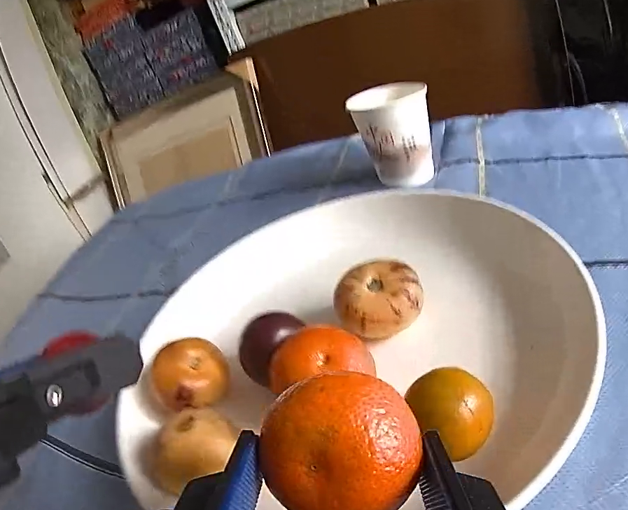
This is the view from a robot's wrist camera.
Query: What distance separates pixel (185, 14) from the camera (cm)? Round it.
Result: 124
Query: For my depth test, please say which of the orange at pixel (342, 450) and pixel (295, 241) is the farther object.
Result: pixel (295, 241)
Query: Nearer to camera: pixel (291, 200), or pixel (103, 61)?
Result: pixel (291, 200)
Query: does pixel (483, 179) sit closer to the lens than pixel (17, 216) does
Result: yes
